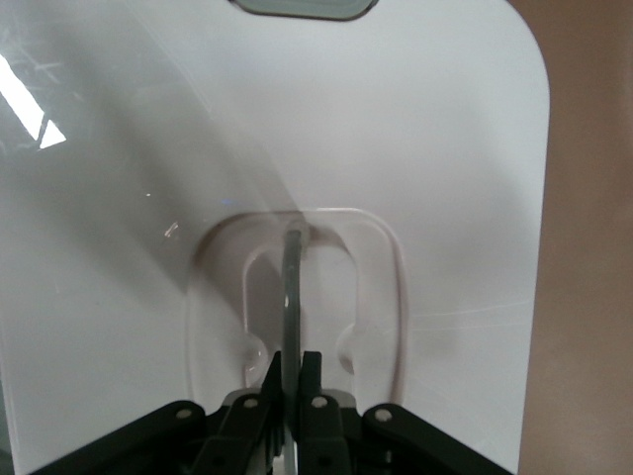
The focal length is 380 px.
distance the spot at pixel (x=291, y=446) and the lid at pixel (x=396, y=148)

About 119 millimetres

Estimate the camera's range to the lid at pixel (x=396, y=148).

About 160 millimetres

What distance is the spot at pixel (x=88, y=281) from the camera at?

About 154 millimetres

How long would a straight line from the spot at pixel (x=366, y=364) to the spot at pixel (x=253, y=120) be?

About 118 millimetres

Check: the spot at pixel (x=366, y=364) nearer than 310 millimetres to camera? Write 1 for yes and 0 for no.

1

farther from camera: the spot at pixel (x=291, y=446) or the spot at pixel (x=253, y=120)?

The spot at pixel (x=253, y=120)

